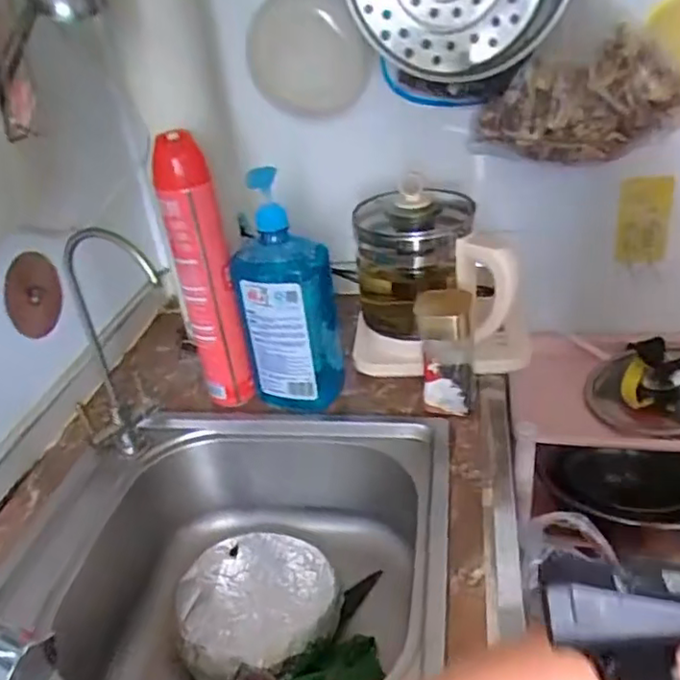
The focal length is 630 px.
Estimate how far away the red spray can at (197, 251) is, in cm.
73.9
